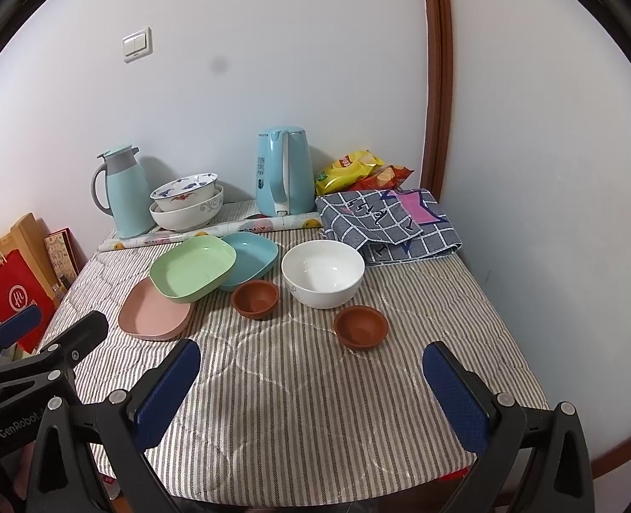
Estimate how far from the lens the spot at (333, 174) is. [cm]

It's about 62cm away.

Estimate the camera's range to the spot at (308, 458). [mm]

217mm, roughly.

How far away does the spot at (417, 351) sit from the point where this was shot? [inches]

Estimated at 13in.

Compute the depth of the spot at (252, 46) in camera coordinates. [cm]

Close to 48cm.

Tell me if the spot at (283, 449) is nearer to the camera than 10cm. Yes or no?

no

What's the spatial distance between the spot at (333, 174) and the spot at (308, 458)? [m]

0.58m

